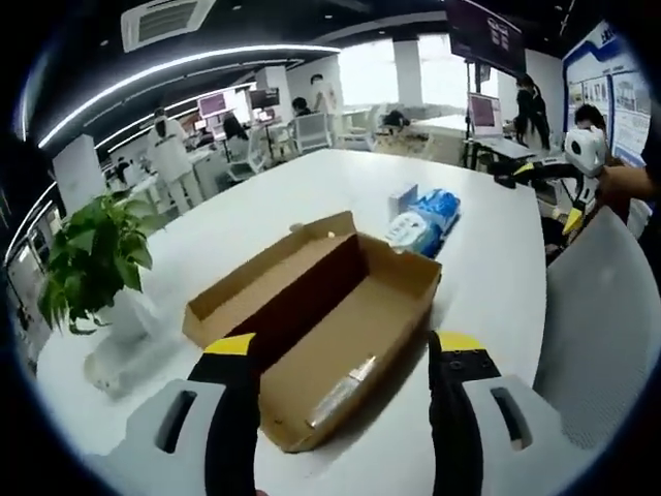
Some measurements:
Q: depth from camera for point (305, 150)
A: ~2.95 m
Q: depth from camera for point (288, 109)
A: ~5.41 m
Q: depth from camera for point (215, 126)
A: ~2.67 m
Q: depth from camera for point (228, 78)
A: ~4.50 m
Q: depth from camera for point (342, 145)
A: ~2.80 m
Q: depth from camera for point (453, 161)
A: ~2.06 m
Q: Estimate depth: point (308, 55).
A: ~4.49 m
